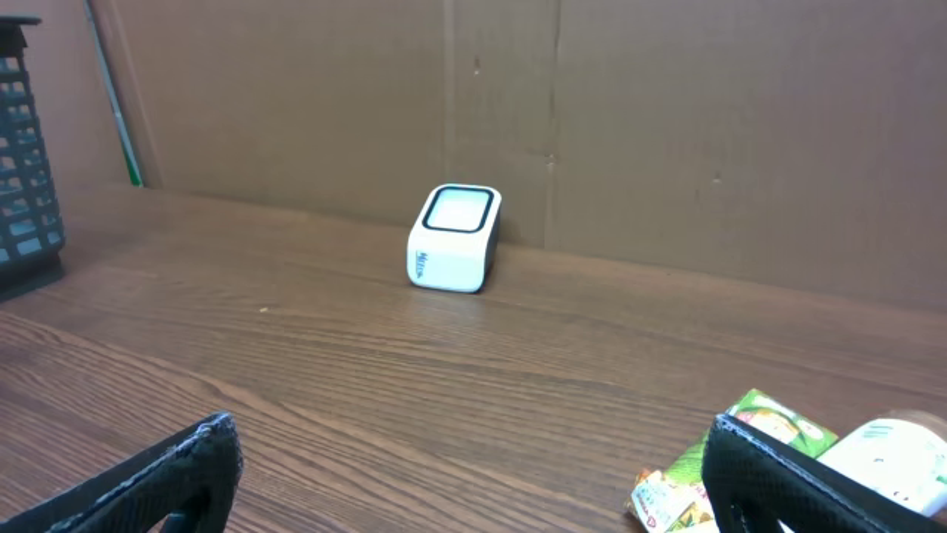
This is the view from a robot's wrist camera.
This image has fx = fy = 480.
Query: Lateral offset, tool tip to the green packet at (758, 409)? No need to be exact. Answer in a sentence.
Result: That's 7 in right.
Query: I want to know how far the green packet at (758, 409) is from the camera. No need to be exact. Answer in a sentence.
Result: Its depth is about 12 in.
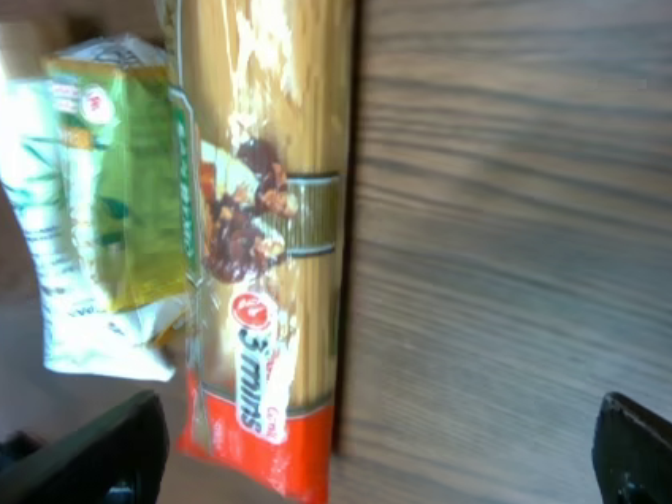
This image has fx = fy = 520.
Query: Lateral offset, tool tip to the green packet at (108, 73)? No need to be exact. Answer in a sentence.
Result: That's 4 in left.
Query: I want to know how far the green packet is from the camera. No need to be exact. Answer in a sentence.
Result: Its depth is about 8 in.
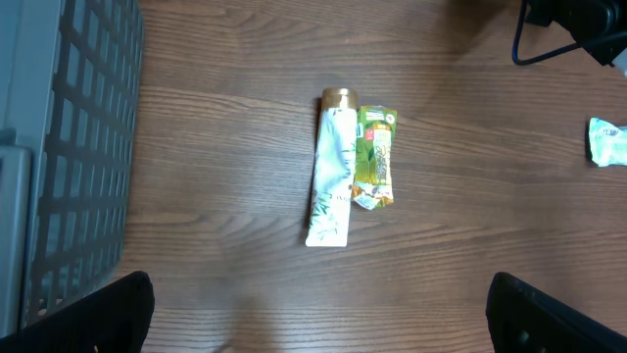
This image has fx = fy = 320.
Query: Lateral offset, tool tip to the green packet at (373, 196)? No need to be exact. Answer in a sentence.
Result: That's 3 in right.
Query: I want to know how far the green packet at (373, 196) is from the camera. No need to be exact. Answer in a sentence.
Result: Its depth is about 16 in.
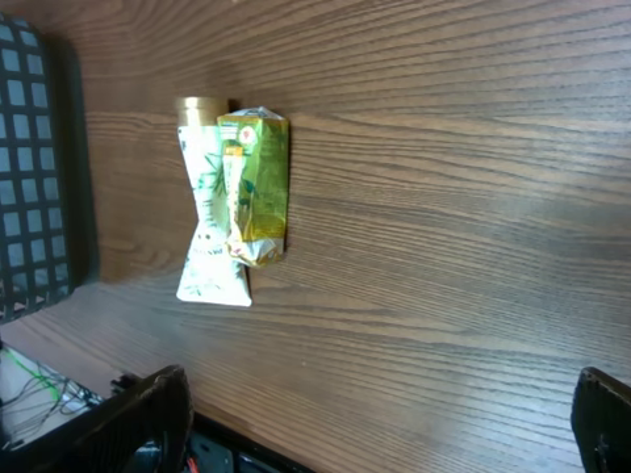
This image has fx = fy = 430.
Query: Lateral offset, tool tip to the green packet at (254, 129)? No need to be exact. Answer in a sentence.
Result: That's 4 in left.
Query: I want to know how far the green packet is from the camera. No need to be exact. Answer in a sentence.
Result: Its depth is about 14 in.
